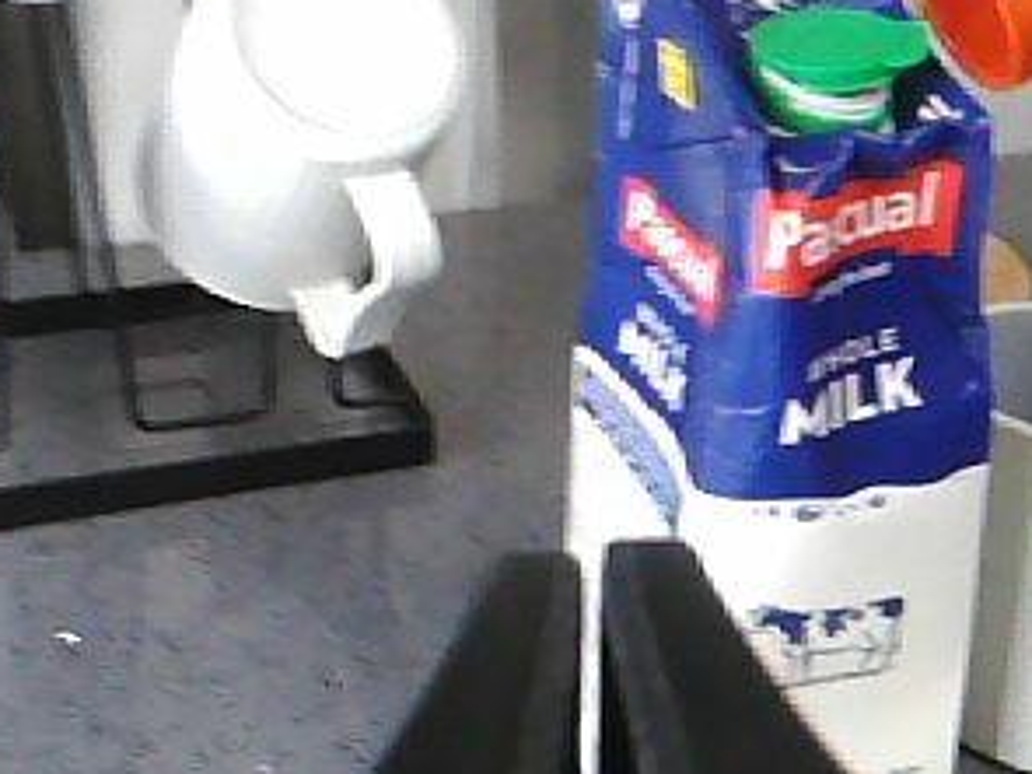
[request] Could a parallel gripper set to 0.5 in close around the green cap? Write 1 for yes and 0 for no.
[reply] 0
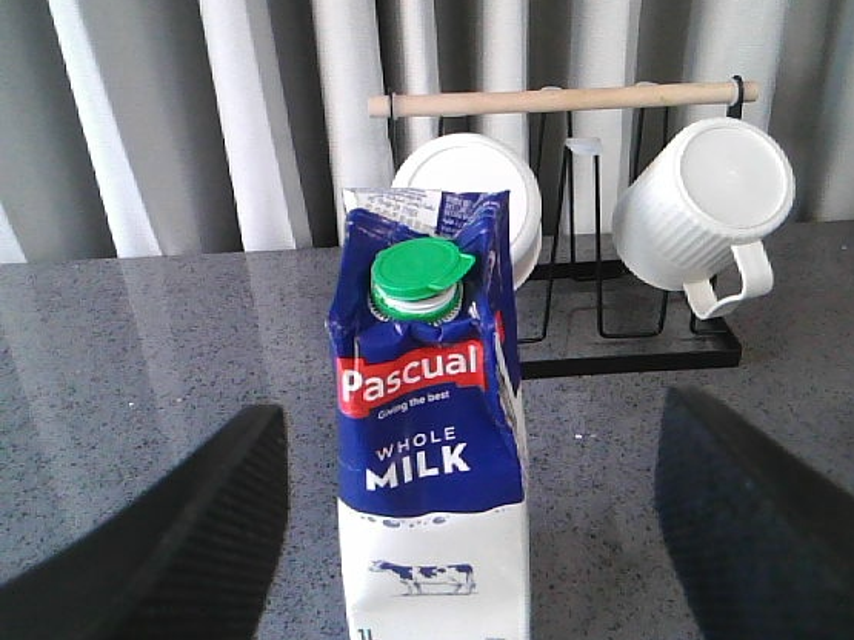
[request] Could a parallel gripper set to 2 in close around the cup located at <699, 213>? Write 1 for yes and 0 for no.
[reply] 0
